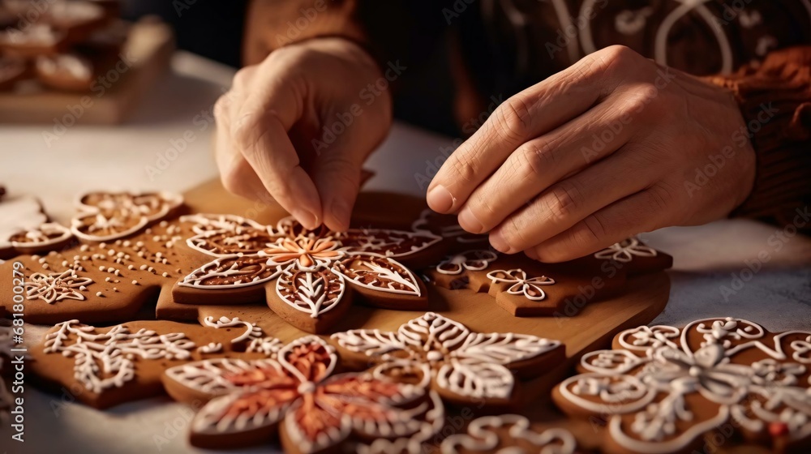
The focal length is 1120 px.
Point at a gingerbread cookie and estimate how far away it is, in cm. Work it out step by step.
Pixel: (303, 268)
Endpoints: (186, 276), (435, 259)
Span in pixels = sqrt((435 - 186)^2 + (276 - 259)^2) = 250 px
True span ≈ 13.6 cm
Distance = focal length * true span / span in pixels = 1120 * 13.6 / 250 = 60.9 cm
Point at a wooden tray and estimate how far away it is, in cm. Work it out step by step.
Pixel: (454, 302)
Endpoints: (190, 209), (653, 319)
Span in pixels = sqrt((653 - 190)^2 + (319 - 209)^2) = 476 px
True span ≈ 24.9 cm
Distance = focal length * true span / span in pixels = 1120 * 24.9 / 476 = 58.6 cm
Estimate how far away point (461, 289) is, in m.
0.610
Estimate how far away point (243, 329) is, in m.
0.566
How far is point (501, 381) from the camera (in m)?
0.519
